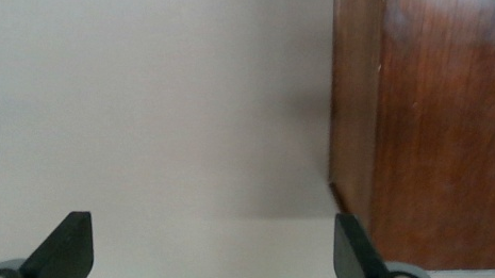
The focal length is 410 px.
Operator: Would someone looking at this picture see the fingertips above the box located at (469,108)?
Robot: No.
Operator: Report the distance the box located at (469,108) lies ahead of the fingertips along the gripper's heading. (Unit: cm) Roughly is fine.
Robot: Approximately 24 cm.
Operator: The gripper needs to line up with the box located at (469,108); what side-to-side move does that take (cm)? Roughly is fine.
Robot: 24 cm to the right to line up with the box located at (469,108).
